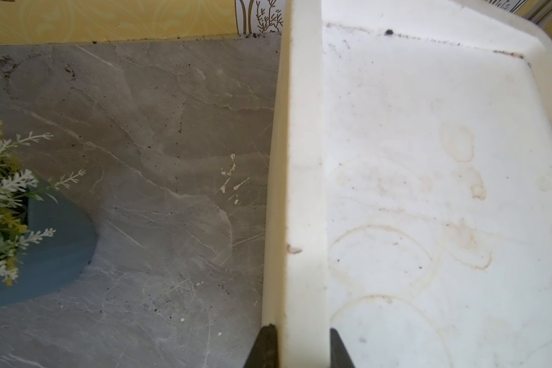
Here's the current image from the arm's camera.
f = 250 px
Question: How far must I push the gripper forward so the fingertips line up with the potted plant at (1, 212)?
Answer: approximately 97 mm

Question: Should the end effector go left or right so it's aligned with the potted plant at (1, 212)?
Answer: left

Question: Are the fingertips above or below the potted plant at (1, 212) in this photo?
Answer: below

